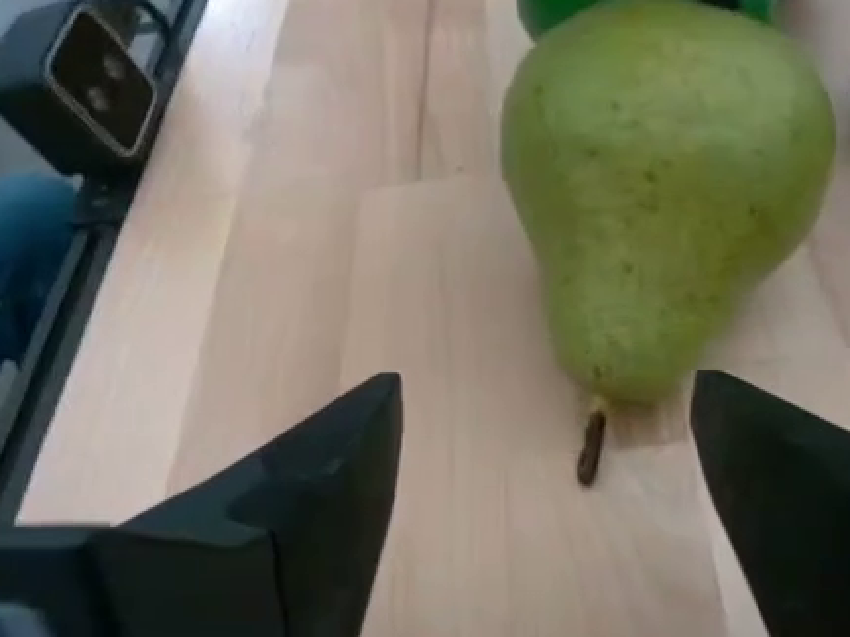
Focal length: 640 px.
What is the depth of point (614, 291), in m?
0.140
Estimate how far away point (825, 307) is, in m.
0.172
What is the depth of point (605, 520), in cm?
15.1
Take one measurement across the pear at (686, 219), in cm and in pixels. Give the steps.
Real span: about 6.8 cm
Opposite edges: (536, 257), (828, 184)
Span in the image = sqrt((828 - 536)^2 + (257 - 184)^2) = 301 px
